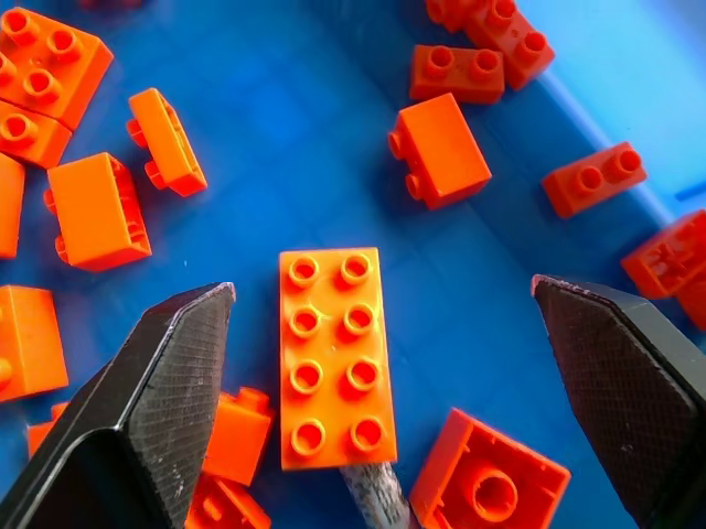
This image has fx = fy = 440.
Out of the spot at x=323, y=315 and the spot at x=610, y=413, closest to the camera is the spot at x=610, y=413.
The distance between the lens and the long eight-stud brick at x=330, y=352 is 0.116 m.
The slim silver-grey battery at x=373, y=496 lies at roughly 0.111 m from the camera.
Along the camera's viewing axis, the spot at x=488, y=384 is 0.132 m out.
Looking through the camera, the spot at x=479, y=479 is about 0.109 m away.
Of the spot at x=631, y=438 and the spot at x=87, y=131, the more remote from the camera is the spot at x=87, y=131.
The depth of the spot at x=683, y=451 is 0.059 m.
